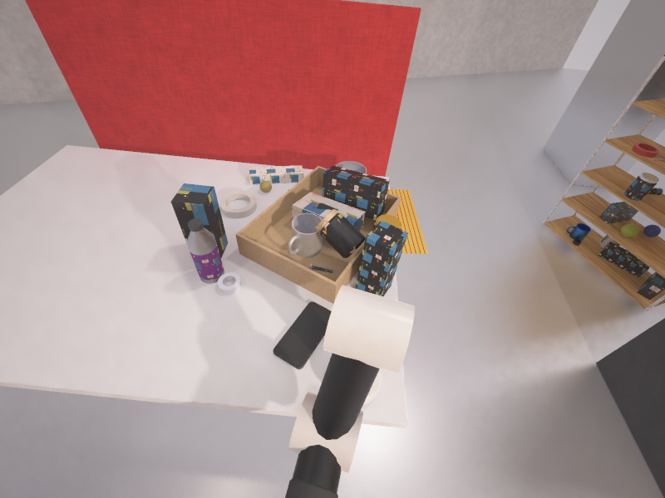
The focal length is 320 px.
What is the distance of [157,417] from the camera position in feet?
3.77

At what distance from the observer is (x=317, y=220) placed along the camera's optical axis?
87.2 cm

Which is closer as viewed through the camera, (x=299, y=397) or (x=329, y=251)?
(x=299, y=397)

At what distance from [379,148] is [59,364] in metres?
1.16

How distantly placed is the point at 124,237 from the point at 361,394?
0.81 metres

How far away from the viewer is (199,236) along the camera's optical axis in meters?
0.70

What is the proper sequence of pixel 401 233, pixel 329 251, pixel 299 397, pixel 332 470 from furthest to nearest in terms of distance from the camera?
pixel 329 251
pixel 401 233
pixel 299 397
pixel 332 470

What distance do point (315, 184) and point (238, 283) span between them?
0.46 meters

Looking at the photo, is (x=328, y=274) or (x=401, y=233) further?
(x=328, y=274)

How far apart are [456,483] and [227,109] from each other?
1.55 meters

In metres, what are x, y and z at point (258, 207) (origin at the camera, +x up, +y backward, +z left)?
(0.131, -1.018, 0.234)

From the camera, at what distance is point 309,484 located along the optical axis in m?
0.41

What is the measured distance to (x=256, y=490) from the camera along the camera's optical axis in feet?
3.35

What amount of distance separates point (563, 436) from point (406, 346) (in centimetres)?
129.4

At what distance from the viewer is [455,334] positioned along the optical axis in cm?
145.6

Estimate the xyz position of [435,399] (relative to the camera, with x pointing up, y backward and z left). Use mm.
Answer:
(-591, -1253, -406)

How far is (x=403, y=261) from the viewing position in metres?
1.75

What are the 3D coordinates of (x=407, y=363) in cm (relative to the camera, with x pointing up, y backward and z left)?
(-48.2, -134.9, -31.7)

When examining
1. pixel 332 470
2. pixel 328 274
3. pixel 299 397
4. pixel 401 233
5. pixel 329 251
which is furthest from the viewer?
pixel 329 251

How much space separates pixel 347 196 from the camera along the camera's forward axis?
94.7 cm

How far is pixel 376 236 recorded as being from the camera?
67.8cm

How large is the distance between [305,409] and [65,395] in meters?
1.22

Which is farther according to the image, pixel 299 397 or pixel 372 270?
pixel 372 270
